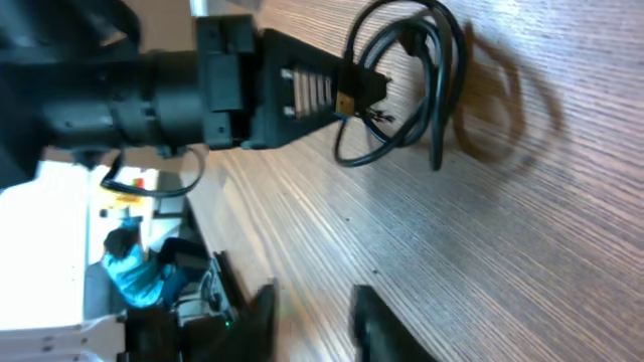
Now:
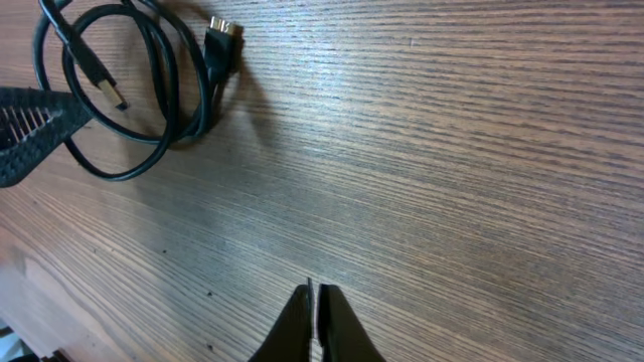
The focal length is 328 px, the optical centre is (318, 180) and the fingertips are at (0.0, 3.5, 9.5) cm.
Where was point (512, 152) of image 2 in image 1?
out of view
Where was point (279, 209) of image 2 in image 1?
[484, 232]
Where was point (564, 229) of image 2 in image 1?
out of view
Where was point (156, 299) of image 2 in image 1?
[322, 252]
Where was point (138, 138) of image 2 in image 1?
[379, 136]
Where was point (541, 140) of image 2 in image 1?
out of view
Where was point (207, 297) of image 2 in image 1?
[372, 273]
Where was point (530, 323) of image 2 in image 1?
out of view
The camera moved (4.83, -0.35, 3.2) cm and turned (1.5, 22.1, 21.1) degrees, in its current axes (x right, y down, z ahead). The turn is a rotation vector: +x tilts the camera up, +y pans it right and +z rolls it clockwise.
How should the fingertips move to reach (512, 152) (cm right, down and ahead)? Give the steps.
Same point in image 1: out of view, so can't triangulate
Depth by eye ≈ 12.1 cm
Right of the camera = (x - centre x) * depth / focal length = (512 - 318) * 12.1 / 328 = 7.2 cm
Down from the camera = (y - centre y) * depth / focal length = (152 - 180) * 12.1 / 328 = -1.0 cm
From the fingertips = (right, down, depth) - fingertips = (7.2, -1.0, 12.1) - (0.0, 3.5, 9.5) = (7.2, -4.5, 2.6) cm
Between the fingers? no
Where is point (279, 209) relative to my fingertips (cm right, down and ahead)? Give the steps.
Same point in image 1: (484, 232)
Lens distortion: small
Without the rotation = (484, 232) rotated by (-1.5, -22.1, -21.1) degrees = (356, 200)
Disparity in x = 356 - 279 = 77 px
Pixels from centre = 356 - 318 = 38 px
Depth = (focal length * move right - pixels from centre * move ahead) / disparity = (328 * 4.83 - 38 * 3.2) / 77 = (1584.24 - 121.6) / 77 = 1462.64 / 77 = 19.0 cm
Right of the camera = (x - centre x) * depth / focal length = (279 - 318) * 19.0 / 328 = -2.3 cm
Down from the camera = (y - centre y) * depth / focal length = (209 - 180) * 19.0 / 328 = 1.7 cm
From the fingertips = (right, down, depth) - fingertips = (-2.3, 1.7, 19.0) - (0.0, 3.5, 9.5) = (-2.3, -1.8, 9.5) cm
Between the fingers? no
